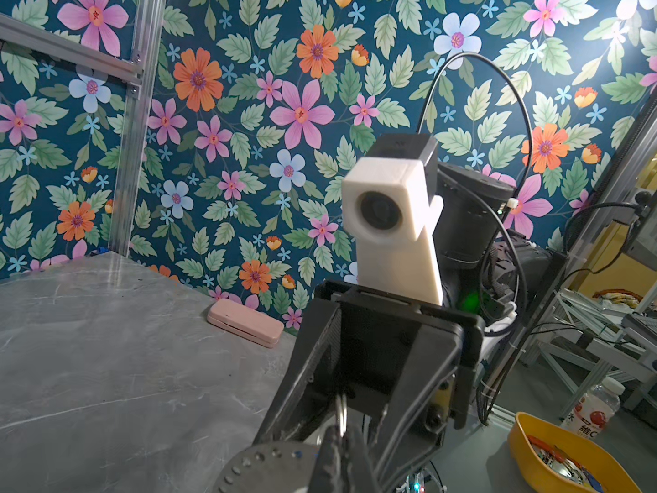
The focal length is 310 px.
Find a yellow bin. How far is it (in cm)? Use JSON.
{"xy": [578, 469], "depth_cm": 70.0}
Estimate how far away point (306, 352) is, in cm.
15.1
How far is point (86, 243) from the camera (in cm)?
73.8
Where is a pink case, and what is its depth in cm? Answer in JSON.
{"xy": [247, 325], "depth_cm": 67.4}
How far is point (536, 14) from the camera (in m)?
0.562
